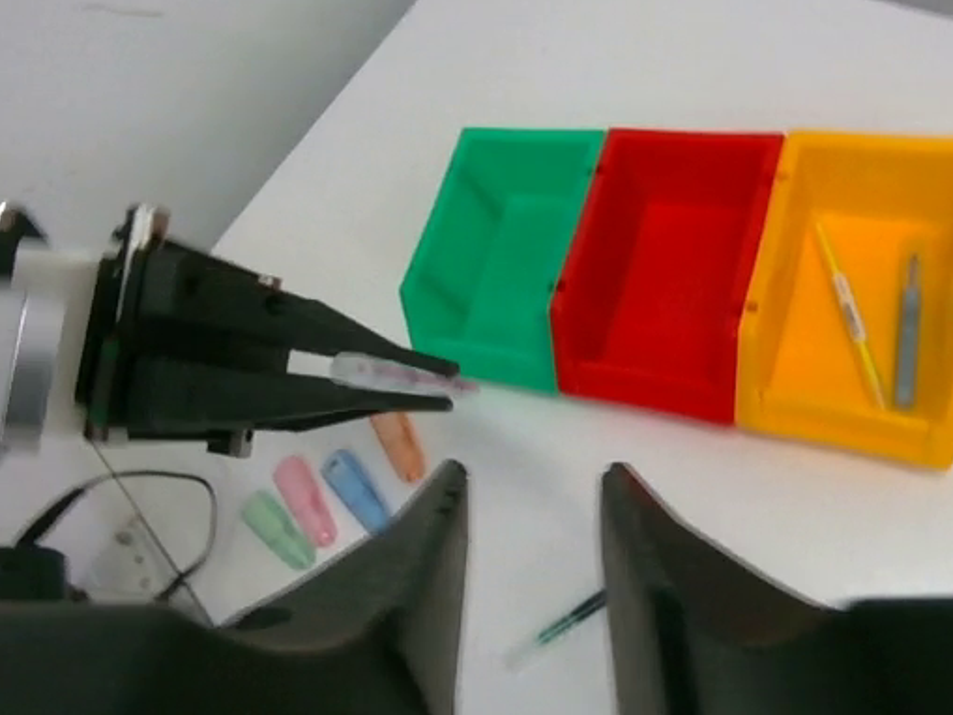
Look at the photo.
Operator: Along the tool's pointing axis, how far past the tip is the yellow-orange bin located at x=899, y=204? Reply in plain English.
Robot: The forward distance from the fingertips along the gripper's axis to the yellow-orange bin located at x=899, y=204 is 29.9 centimeters.
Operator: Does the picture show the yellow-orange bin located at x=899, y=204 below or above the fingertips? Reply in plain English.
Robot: The yellow-orange bin located at x=899, y=204 appears above the fingertips in the picture.
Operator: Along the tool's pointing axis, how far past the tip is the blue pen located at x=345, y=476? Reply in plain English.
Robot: The forward distance from the fingertips along the gripper's axis to the blue pen located at x=345, y=476 is 23.3 centimeters.
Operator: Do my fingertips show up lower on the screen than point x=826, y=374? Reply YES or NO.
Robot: YES.
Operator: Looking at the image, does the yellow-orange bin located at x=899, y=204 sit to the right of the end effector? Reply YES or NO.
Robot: YES
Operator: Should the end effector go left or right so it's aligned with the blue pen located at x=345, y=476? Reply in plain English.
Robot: To center on the blue pen located at x=345, y=476, the arm must translate left.
